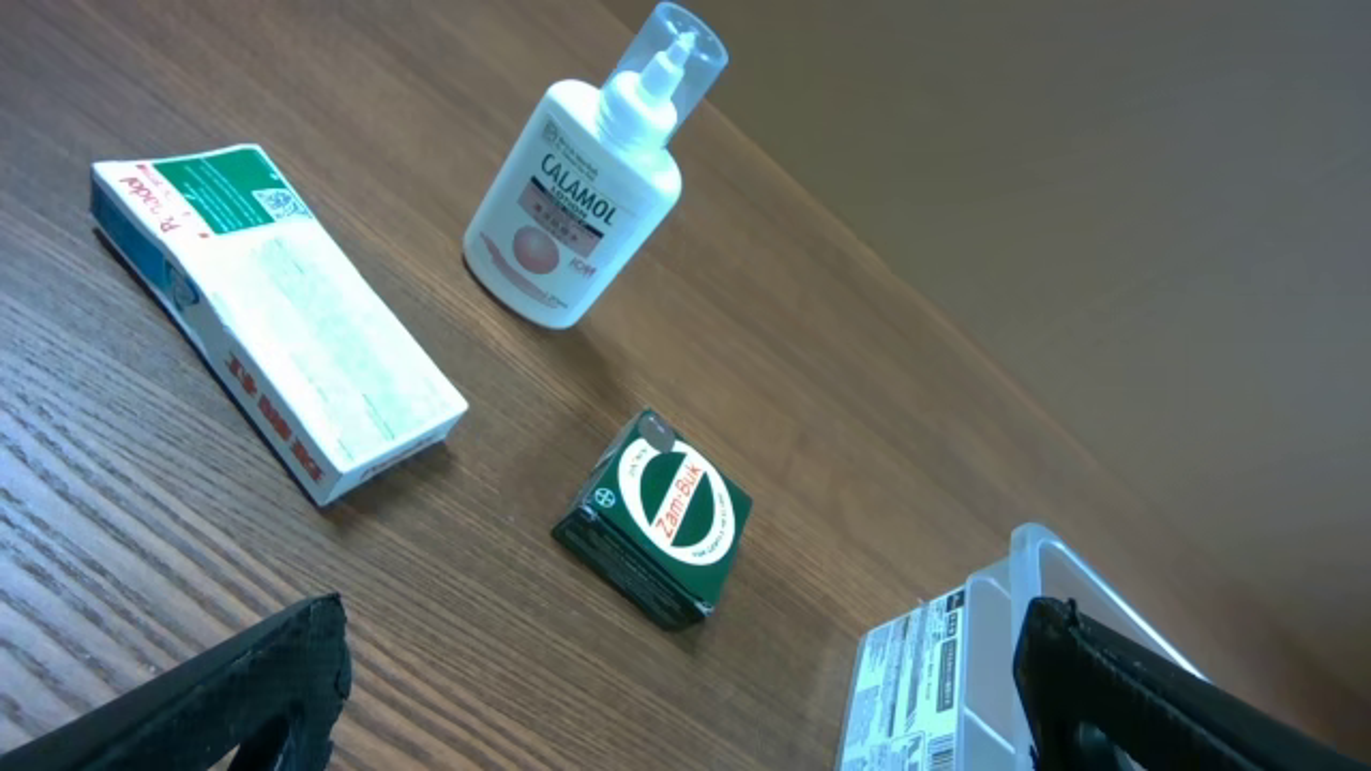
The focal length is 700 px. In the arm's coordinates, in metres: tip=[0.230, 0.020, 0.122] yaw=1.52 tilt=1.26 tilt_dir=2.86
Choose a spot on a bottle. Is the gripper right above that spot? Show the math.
Bottle: pixel (583, 193)
Where the gripper would land: below the image
Offset right in the image: about -0.002 m
Offset up in the image: about 0.188 m
Image right, in the arm's axes = (cos(yaw), sin(yaw)) = (cos(1.52), sin(1.52)) = (0.051, 0.999)
Image up, in the arm's axes = (-sin(yaw), cos(yaw)) = (-0.999, 0.051)
Move = offset right * image right + offset up * image up = -0.002 * (0.051, 0.999) + 0.188 * (-0.999, 0.051) = (-0.188, 0.008) m
New position = tip + move = (0.230, 0.020) + (-0.188, 0.008) = (0.042, 0.028) m
Length of the move = sqrt((-0.188)^2 + 0.008^2) = 0.188 m
Lined up (within 0.02 m)? 0.188 >= 0.02, so no
